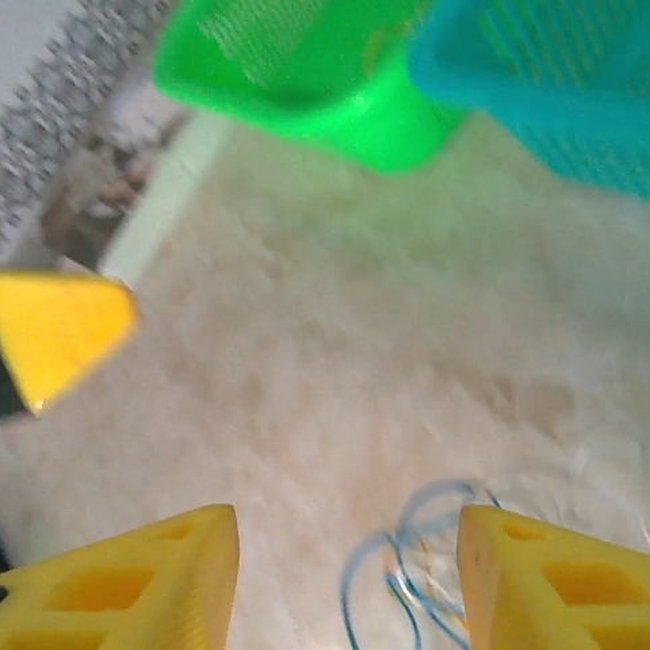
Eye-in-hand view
Are my finger tips less than 4.6 in off from the teal basket seen at (572, 73)? (yes/no)
No
fingers to the green basket seen at (313, 71) how far
Report lengths in inches. A rough figure will do.
17 in
